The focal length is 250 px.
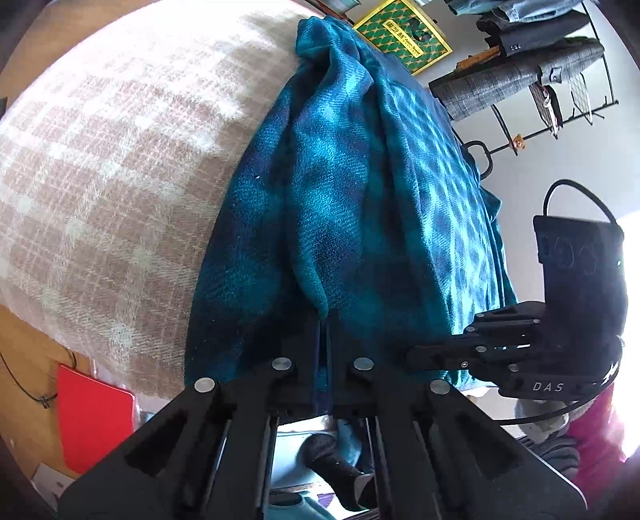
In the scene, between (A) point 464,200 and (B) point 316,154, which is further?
(A) point 464,200

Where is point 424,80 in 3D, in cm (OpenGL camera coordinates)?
(61.0, 104.7, -109.4)

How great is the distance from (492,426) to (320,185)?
0.503ft

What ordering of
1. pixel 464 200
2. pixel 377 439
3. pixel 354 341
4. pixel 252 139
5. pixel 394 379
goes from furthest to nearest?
pixel 464 200 > pixel 252 139 > pixel 354 341 > pixel 394 379 > pixel 377 439

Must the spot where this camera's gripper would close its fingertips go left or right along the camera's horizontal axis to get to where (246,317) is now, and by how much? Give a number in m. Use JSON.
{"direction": "left", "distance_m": 0.035}

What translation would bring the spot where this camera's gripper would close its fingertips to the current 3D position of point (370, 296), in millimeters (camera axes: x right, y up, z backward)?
(32, 8, -25)

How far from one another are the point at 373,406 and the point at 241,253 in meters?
0.089

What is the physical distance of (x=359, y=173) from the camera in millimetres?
187

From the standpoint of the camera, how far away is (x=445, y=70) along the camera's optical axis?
3.223ft

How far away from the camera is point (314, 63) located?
8.07 inches

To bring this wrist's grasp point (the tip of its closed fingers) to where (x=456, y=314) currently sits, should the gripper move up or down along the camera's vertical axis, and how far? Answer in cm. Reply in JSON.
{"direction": "down", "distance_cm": 3.1}

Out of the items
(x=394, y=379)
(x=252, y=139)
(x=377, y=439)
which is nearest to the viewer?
(x=377, y=439)

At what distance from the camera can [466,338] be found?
14.2cm

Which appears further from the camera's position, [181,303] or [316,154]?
[316,154]

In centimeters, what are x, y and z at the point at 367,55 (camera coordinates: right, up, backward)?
(6.9, 30.3, -27.4)

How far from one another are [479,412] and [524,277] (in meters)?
1.561

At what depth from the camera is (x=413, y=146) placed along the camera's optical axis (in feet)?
0.922

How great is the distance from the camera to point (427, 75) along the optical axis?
1059 millimetres

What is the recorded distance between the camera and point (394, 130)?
225 millimetres

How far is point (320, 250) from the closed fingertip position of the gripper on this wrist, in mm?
38

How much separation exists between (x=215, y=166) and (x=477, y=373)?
0.213 metres

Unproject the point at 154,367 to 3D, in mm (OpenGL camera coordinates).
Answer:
(-80, -54, -87)

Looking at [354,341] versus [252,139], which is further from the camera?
[252,139]

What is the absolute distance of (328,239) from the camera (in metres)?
0.145

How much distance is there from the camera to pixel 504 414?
86.5 centimetres

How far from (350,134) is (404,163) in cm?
5.8

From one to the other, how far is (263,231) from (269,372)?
0.073m
